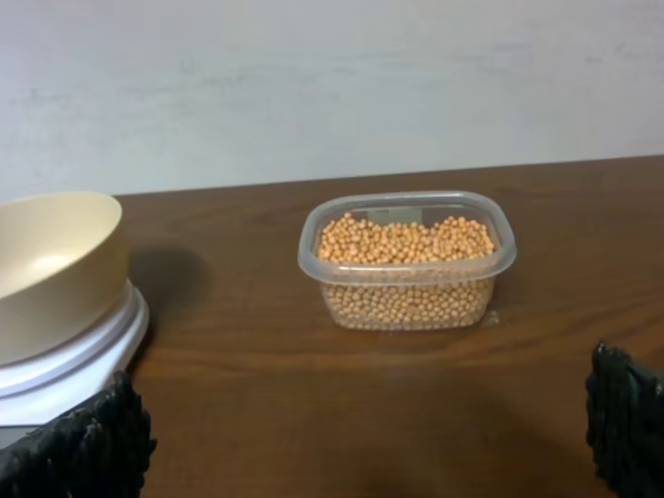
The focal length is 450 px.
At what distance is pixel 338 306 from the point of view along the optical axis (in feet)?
1.121

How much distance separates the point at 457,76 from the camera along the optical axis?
0.535 meters

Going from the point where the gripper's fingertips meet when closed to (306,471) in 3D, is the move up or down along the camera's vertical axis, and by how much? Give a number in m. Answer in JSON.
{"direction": "down", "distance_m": 0.096}

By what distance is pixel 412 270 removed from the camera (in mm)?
299

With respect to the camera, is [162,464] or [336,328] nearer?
[162,464]

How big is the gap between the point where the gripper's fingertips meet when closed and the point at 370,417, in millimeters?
209

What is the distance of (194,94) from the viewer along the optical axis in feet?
1.856

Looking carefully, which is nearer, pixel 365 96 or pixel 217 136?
pixel 365 96

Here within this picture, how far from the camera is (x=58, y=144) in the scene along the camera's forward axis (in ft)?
2.007

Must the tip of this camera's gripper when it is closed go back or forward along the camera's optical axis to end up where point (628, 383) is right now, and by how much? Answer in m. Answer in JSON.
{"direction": "back", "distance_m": 0.019}

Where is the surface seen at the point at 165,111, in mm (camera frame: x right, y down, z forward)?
(-212, -176, 580)

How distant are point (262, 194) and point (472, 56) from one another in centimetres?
31.2

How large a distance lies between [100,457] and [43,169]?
66.9 cm

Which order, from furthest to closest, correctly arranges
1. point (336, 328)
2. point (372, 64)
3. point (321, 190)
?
point (321, 190)
point (372, 64)
point (336, 328)

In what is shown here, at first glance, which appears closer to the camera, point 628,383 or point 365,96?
point 628,383

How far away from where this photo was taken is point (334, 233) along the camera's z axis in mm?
376

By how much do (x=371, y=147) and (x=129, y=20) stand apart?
323mm

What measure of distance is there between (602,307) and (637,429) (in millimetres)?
325

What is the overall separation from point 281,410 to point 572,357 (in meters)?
0.206

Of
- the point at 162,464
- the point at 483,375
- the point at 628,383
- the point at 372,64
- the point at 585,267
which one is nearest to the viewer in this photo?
the point at 628,383

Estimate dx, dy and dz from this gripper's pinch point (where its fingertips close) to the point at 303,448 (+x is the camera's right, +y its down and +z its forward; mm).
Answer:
(-21, 88, 181)

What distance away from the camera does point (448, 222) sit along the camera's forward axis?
0.382 meters

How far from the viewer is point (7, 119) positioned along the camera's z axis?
0.599 m

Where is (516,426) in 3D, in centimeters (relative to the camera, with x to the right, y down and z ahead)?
(11.4, 10.9, 27.0)

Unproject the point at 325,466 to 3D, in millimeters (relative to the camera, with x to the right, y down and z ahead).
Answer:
(-3, 128, 264)

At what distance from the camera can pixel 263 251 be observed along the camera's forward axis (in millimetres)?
479

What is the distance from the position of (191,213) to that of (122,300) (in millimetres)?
229
